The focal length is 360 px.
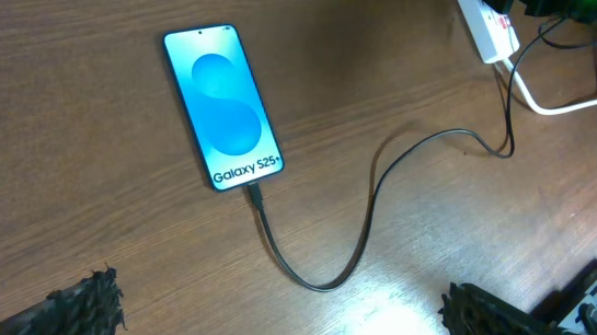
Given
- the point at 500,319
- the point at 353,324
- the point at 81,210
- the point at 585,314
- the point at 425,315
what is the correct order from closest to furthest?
the point at 500,319 → the point at 81,210 → the point at 353,324 → the point at 425,315 → the point at 585,314

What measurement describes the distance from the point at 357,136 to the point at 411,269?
164mm

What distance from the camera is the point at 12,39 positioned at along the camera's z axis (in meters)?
0.288

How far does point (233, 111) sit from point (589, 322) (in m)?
0.528

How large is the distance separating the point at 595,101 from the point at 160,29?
69.9 centimetres

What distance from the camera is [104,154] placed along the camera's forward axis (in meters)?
0.299

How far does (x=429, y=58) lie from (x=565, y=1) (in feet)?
0.487

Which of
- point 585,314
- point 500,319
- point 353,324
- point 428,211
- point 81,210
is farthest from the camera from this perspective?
point 585,314

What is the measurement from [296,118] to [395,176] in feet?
0.453

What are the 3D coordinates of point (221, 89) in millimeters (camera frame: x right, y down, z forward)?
(-75, -76, 345)

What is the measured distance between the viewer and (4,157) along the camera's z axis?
27.0 centimetres

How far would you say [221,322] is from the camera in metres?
0.312

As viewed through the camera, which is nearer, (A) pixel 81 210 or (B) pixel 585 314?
(A) pixel 81 210

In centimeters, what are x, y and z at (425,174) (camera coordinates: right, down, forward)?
(15.6, 0.9, 44.0)

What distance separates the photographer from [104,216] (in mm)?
290

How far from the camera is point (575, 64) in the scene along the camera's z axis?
2.047 feet

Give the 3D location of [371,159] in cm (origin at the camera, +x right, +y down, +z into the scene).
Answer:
(8.4, -0.9, 41.1)

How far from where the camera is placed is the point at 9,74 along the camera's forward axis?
282mm

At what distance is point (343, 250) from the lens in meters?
0.375

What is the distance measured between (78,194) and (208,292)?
13.8cm

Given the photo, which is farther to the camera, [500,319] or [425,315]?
[425,315]

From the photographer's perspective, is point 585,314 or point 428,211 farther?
point 585,314

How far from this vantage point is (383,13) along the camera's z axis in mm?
462
